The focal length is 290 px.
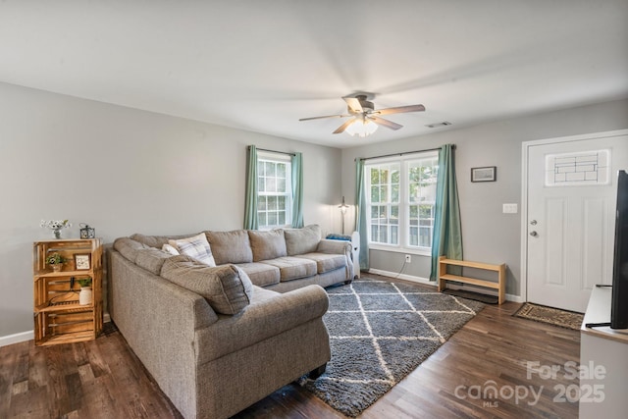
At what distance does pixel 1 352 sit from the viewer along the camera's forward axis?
255 centimetres

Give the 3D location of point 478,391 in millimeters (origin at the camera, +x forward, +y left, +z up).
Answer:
(2002, -1124, -1241)

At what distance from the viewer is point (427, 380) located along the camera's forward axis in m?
2.13

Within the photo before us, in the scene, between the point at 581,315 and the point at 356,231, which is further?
the point at 356,231

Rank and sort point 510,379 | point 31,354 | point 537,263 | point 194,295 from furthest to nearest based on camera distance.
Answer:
1. point 537,263
2. point 31,354
3. point 510,379
4. point 194,295

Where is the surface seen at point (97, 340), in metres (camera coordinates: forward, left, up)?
(2.77, 2.05, -1.24)

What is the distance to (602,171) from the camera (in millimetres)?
3230

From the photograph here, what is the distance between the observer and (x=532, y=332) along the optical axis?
2914mm

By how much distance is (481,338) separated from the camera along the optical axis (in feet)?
9.15

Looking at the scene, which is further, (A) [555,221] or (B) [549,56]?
(A) [555,221]

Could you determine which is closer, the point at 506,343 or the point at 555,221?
the point at 506,343

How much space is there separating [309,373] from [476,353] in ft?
4.76

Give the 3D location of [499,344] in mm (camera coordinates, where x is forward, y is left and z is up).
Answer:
(2645, -1679, -1223)

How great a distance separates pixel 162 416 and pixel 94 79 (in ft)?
9.05

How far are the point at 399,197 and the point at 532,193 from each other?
6.13 ft

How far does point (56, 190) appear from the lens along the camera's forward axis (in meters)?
2.91

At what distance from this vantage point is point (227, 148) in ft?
13.9

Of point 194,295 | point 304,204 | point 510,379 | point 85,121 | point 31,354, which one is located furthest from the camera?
point 304,204

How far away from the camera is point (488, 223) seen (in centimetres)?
406

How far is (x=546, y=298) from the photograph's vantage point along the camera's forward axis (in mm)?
3619

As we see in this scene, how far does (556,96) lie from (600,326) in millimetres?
2670

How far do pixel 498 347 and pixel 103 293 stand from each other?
156 inches

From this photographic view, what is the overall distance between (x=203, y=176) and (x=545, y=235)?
4.45m
